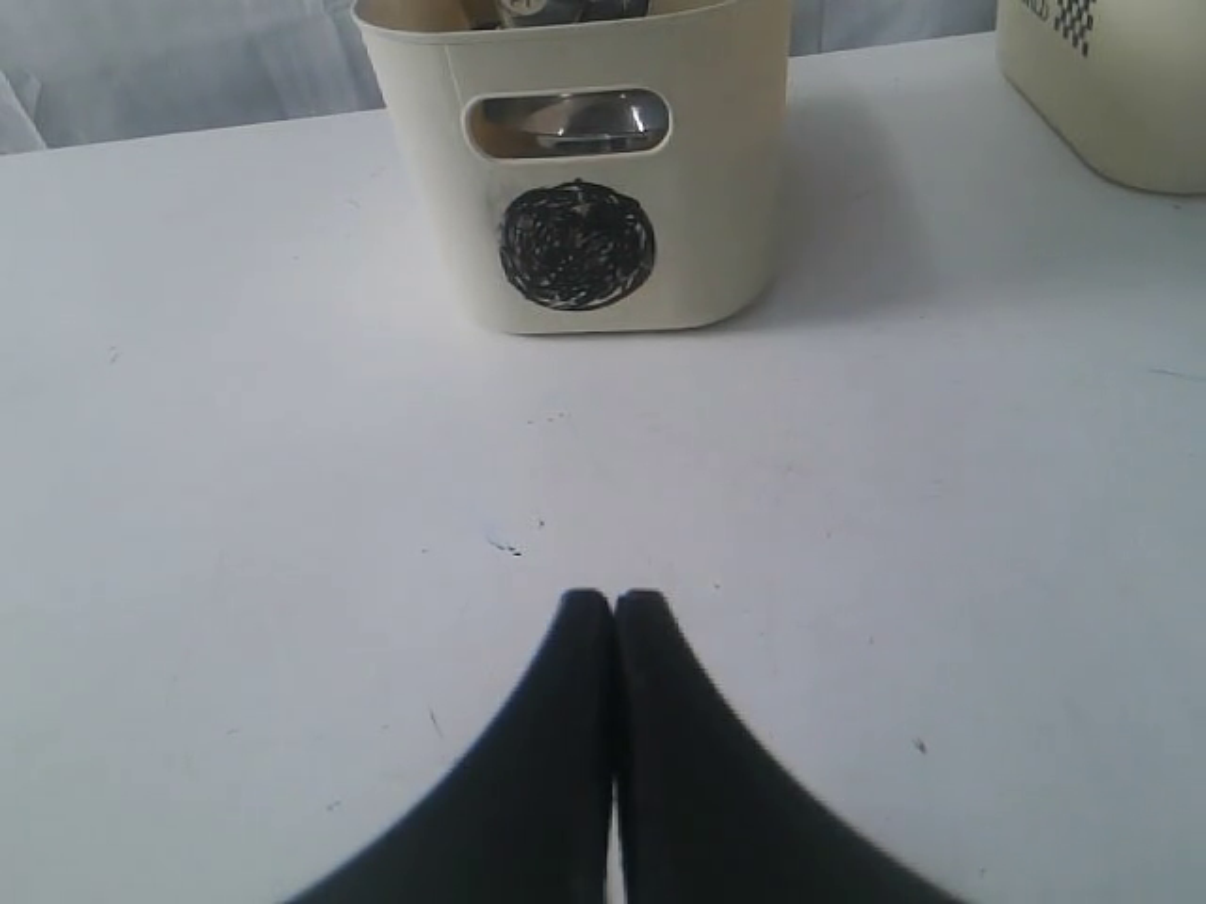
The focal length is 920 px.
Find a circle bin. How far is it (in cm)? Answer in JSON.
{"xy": [643, 230], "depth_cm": 38.3}
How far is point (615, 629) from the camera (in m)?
0.10
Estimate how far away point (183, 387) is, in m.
0.44
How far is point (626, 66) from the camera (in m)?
0.33
